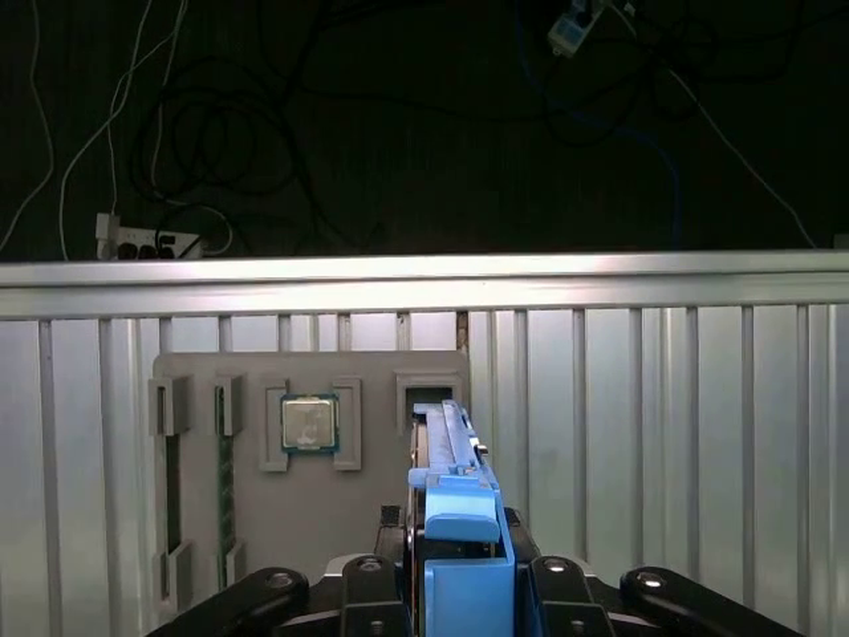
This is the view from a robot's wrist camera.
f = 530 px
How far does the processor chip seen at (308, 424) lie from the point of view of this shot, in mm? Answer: Approximately 332 millimeters.
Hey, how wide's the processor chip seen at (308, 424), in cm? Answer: Somewhere near 3.4 centimeters.
